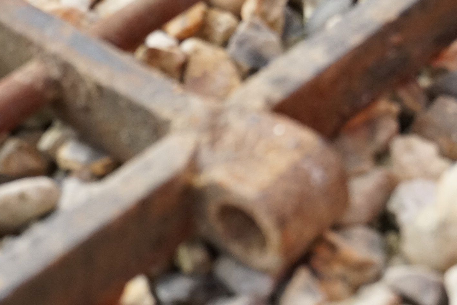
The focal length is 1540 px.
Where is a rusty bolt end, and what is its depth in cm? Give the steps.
Pixel: (265, 186)
Endpoints: (225, 111), (302, 254)
Size in the image = sqrt((302 - 225)^2 + (254 - 111)^2) = 162 px
Physical size ≈ 4.6 cm
Distance from the camera = focal length * physical size / size in the image = 1540 * 4.6 / 162 = 43.7 cm
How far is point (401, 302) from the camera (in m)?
0.45
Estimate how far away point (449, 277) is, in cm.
43.8
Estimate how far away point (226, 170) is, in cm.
43.1
